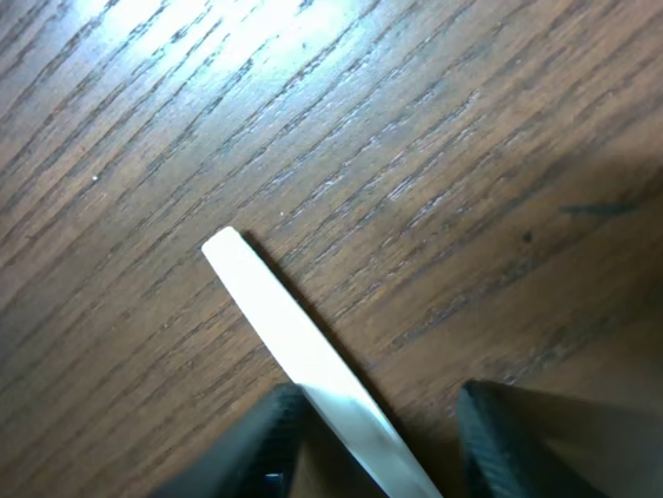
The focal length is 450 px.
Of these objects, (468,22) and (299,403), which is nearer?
(468,22)

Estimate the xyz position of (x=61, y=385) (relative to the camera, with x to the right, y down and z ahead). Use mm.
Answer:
(-62, 32, 110)

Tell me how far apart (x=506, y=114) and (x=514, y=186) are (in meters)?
0.013

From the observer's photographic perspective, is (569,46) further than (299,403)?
No

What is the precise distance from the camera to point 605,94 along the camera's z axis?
74 millimetres

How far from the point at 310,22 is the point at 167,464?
0.102 meters

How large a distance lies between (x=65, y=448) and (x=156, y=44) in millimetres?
96

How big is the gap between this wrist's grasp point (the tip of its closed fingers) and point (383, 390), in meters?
0.005

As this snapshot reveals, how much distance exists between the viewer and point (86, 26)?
3.45 inches

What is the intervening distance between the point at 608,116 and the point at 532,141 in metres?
0.014

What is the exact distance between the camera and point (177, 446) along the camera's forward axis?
0.356ft

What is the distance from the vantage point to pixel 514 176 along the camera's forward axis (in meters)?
0.080

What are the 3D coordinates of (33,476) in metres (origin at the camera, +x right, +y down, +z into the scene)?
(-0.074, 0.057, 0.118)

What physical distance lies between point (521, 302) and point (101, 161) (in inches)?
3.47

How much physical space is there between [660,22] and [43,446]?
158 millimetres

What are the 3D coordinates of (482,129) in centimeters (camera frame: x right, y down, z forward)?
(2.7, -2.2, 7.9)

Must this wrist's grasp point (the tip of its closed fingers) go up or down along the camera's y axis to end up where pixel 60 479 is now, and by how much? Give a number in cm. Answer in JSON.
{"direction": "down", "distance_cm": 2.3}

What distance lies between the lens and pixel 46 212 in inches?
3.88

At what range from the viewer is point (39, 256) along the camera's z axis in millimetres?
102

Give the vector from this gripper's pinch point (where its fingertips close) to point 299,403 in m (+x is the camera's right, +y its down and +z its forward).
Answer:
(-0.015, -0.001, 0.001)

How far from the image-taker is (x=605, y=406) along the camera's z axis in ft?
0.289

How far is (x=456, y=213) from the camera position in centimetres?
8.4

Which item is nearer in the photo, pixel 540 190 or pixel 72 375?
pixel 540 190

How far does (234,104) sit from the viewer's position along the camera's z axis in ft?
0.282

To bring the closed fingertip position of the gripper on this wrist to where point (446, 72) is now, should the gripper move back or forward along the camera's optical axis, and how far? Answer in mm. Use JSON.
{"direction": "back", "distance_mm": 17}
